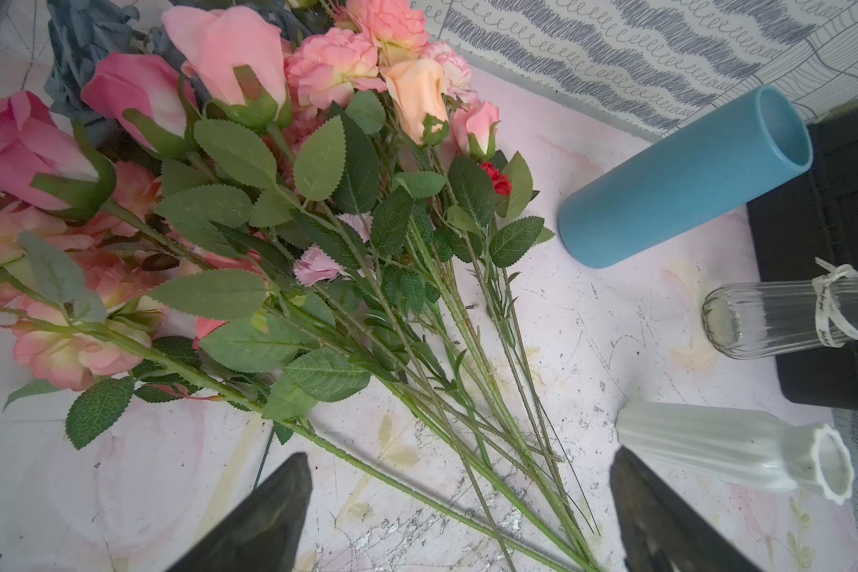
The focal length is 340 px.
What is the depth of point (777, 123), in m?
0.278
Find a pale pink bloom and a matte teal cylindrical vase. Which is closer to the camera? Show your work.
Pale pink bloom: pixel (333, 67), depth ≈ 22.0 cm
Matte teal cylindrical vase: pixel (739, 152), depth ≈ 25.4 cm
Depths: 22.0 < 25.4
Closer to the camera: pale pink bloom
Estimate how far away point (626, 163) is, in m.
0.346
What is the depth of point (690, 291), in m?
0.506
